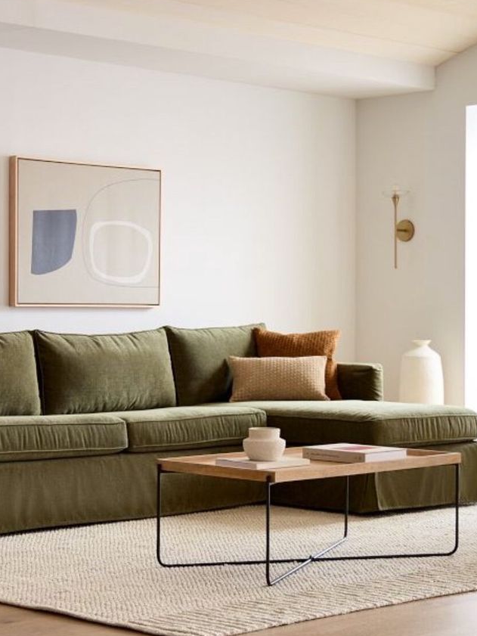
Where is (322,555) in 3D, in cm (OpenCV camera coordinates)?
(30, 84, 451)

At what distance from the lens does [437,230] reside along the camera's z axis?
7.39m

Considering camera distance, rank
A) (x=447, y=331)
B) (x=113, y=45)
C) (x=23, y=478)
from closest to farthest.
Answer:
(x=23, y=478) < (x=113, y=45) < (x=447, y=331)

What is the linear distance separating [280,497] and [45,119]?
7.19ft

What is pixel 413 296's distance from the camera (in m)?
7.49

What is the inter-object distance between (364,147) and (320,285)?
35.0 inches

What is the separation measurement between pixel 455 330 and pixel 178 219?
1718 millimetres

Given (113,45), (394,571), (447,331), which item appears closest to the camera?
(394,571)

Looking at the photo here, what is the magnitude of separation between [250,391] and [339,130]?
2.05m

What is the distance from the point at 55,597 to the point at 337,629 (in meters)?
0.89

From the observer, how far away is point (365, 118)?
7.72 m

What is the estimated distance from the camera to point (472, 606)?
146 inches

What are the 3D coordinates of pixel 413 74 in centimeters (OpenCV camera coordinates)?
(99, -138, 727)

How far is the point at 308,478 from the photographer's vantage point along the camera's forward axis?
4049 millimetres

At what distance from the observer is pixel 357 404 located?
6043mm

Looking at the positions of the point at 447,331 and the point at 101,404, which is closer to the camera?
the point at 101,404

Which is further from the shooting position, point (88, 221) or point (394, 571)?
point (88, 221)

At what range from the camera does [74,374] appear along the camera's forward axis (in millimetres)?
5853

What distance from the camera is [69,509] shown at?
518 cm

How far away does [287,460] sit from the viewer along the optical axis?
4.35 metres

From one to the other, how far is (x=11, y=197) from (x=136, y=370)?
3.42 feet

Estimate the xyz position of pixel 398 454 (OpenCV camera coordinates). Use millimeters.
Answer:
(563, 478, 4487)
